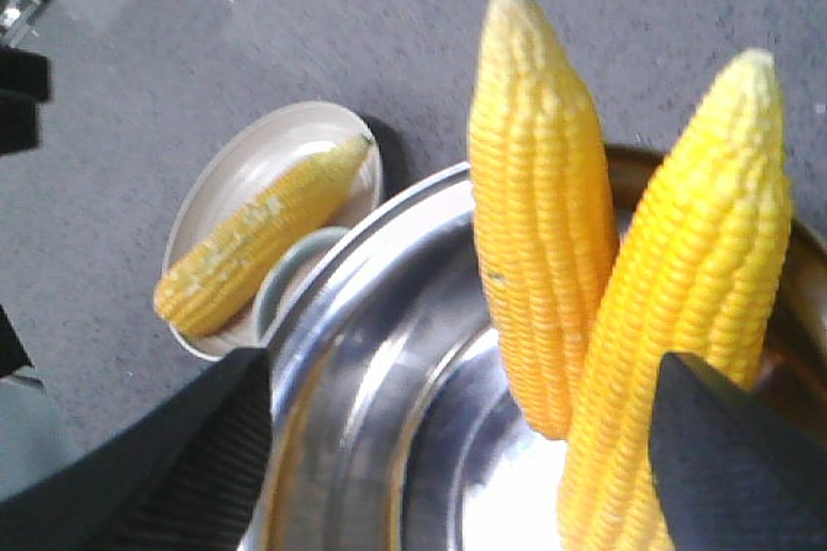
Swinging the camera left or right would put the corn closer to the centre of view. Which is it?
right
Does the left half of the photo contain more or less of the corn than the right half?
less
